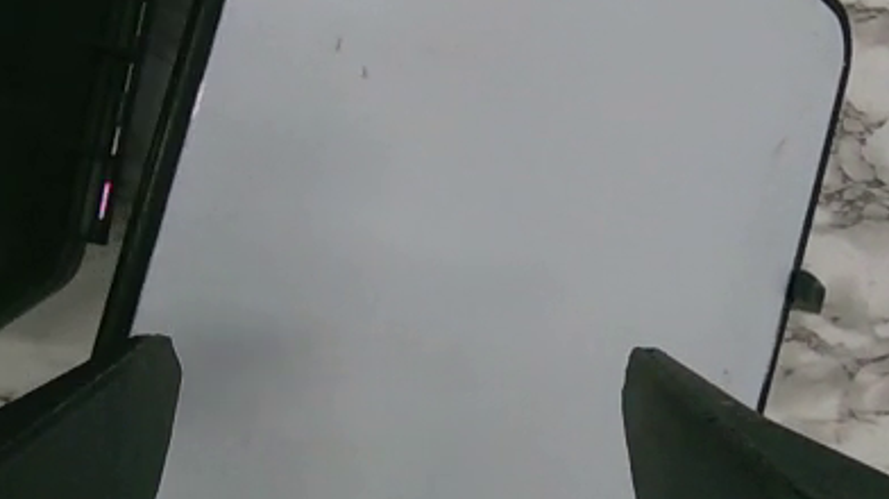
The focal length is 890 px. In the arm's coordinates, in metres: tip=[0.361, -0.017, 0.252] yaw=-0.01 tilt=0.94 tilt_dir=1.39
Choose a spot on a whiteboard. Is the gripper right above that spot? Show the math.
Whiteboard: pixel (515, 112)
Going straight down, the gripper lands at: (332, 344)
Error right in the picture ≈ 0.056 m
Error up in the picture ≈ 0.068 m
Picture right, in the arm's axes = (cos(yaw), sin(yaw)) = (cos(-0.01), sin(-0.01)) = (1.000, -0.010)
Picture up, in the arm's axes = (-sin(yaw), cos(yaw)) = (0.010, 1.000)
Move = error right · picture right + error up · picture up = 0.056 · (1.000, -0.010) + 0.068 · (0.010, 1.000) = (0.057, 0.067) m
Goal = tip + move = (0.361, -0.017) + (0.057, 0.067) = (0.418, 0.050) m
Distance to move = √(0.057² + 0.067²) = 0.088 m
Lined up (within 0.02 m)? 0.088 ≥ 0.02, so no
